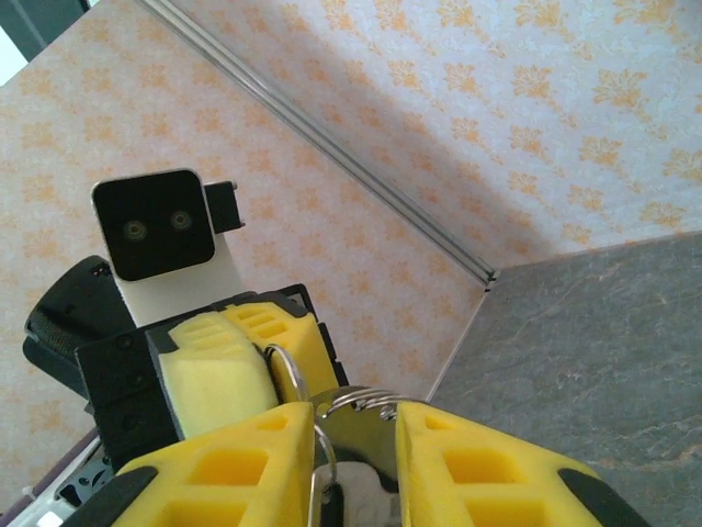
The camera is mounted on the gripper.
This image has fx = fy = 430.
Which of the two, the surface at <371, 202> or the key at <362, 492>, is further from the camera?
The surface at <371, 202> is the more distant one.
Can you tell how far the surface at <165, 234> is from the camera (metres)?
About 0.176 metres.
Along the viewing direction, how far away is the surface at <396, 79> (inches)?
Somewhere near 25.1 inches.
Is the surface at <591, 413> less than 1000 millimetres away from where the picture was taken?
Yep
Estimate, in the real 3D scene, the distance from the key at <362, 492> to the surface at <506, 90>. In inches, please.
It comes to 21.5 inches.
